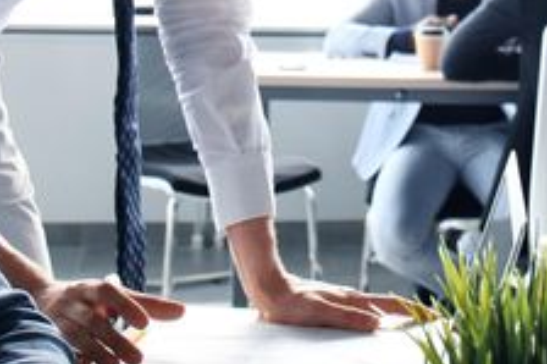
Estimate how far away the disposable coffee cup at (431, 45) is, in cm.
365.0
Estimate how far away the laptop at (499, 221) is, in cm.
216.7
